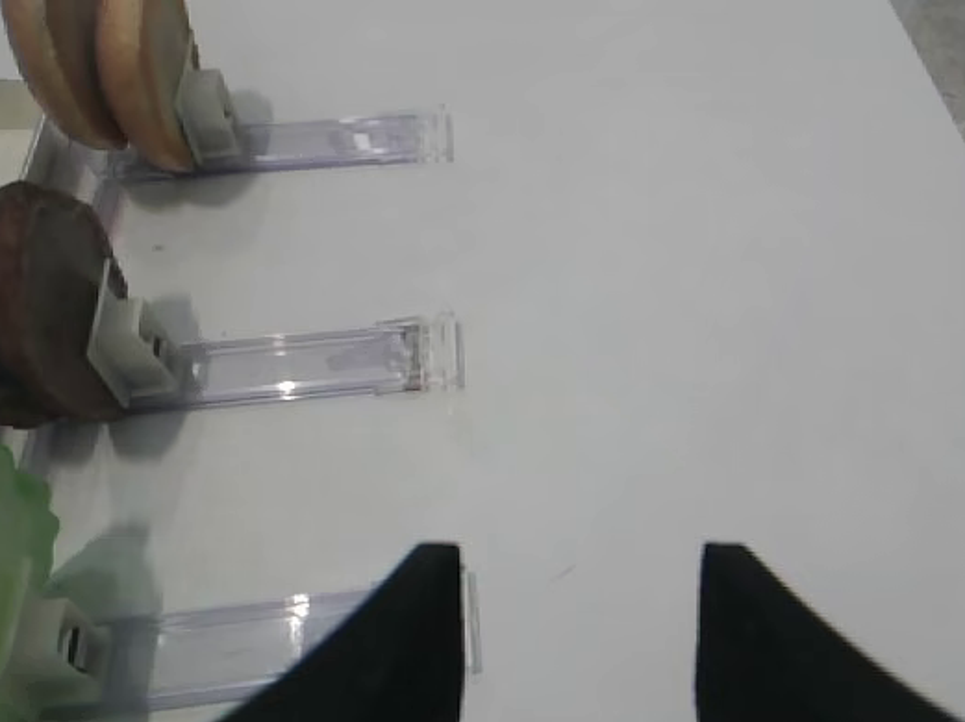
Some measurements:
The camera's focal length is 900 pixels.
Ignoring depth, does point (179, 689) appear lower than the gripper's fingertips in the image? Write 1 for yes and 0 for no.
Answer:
1
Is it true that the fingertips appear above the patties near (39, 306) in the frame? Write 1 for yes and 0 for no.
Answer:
0
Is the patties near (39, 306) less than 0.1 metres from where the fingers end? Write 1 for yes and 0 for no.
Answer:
0
